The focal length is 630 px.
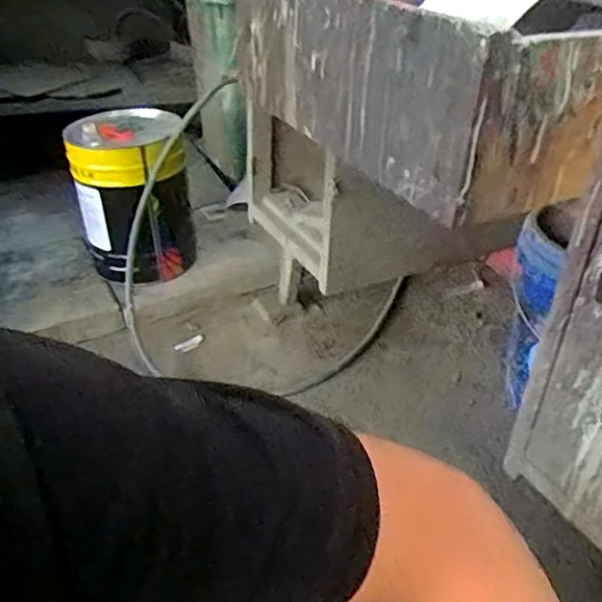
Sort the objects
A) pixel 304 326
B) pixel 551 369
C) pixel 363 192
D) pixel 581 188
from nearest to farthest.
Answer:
pixel 581 188 < pixel 551 369 < pixel 363 192 < pixel 304 326

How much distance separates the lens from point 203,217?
71.91 inches

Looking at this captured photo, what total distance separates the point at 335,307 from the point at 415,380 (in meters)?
0.265

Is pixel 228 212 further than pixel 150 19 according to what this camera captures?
No

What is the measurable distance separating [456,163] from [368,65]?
16.7 centimetres

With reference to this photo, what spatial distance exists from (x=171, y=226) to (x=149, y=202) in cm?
8.7

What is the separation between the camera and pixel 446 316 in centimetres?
151.2

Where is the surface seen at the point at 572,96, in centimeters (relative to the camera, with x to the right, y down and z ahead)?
(25.1, -18.9, 57.8)

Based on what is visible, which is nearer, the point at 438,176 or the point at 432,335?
the point at 438,176

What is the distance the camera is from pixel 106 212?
1436mm

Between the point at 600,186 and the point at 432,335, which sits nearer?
the point at 600,186

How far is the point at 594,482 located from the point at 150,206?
1.069 meters

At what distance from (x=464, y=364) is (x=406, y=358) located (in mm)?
133

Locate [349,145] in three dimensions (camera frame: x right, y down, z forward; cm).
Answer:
(5.5, -17.6, 70.9)

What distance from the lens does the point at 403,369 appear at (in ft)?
4.563

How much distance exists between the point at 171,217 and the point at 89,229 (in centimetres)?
19.0

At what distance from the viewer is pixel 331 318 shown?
1482 millimetres

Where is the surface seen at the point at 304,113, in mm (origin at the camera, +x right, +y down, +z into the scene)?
(4, -239, 800)

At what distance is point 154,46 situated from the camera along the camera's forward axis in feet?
7.881

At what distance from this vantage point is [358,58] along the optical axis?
0.669 metres

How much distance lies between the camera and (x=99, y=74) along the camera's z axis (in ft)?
7.075

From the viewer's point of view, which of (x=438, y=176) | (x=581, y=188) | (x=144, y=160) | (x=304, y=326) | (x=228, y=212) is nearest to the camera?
(x=438, y=176)

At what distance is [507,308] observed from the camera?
149.3cm
